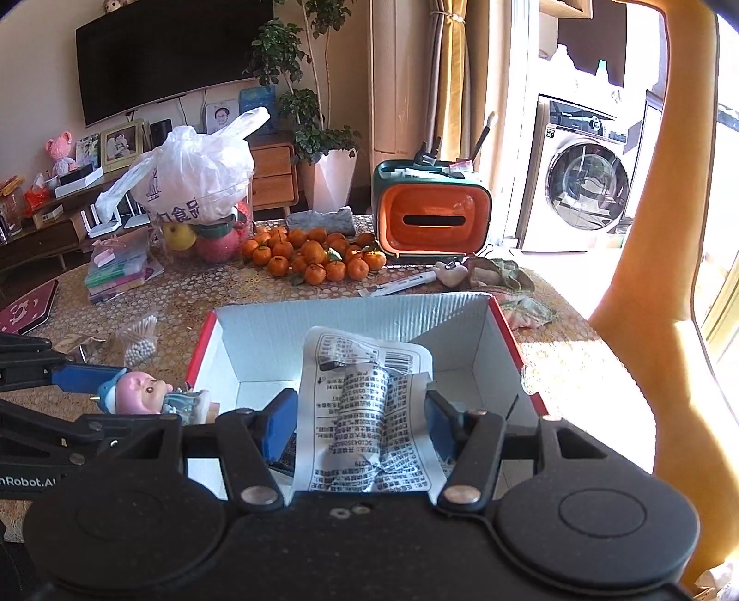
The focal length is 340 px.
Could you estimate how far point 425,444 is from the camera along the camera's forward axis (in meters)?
0.12

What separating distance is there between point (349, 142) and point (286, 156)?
319 mm

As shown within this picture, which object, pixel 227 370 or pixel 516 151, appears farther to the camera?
pixel 516 151

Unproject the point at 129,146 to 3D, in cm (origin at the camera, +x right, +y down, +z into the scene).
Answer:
(-138.9, -100.8, 151.8)

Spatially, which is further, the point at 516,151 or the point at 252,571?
the point at 516,151

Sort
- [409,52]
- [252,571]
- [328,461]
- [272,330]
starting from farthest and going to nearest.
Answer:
1. [409,52]
2. [272,330]
3. [328,461]
4. [252,571]

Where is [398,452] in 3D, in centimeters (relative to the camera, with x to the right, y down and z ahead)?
(1.4, 5.2, 12.3)

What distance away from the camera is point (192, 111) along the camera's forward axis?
5.058 ft

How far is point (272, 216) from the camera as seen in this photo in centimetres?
170.2

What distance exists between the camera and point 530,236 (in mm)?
1583

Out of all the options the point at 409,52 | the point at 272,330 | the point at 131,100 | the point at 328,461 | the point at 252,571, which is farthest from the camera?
the point at 131,100

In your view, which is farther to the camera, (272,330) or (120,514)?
(272,330)

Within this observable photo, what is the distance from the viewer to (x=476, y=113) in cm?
124.4

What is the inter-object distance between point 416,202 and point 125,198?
193.0cm

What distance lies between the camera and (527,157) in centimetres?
135.0

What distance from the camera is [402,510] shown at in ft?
0.17

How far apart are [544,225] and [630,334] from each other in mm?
1248

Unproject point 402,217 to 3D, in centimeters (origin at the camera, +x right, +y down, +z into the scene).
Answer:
(6.3, -15.4, 52.2)

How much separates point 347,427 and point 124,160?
2227 millimetres

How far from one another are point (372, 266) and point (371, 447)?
44.2 cm

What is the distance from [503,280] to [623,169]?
1669 millimetres

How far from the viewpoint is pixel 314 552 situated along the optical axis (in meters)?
0.04

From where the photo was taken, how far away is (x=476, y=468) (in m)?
0.07
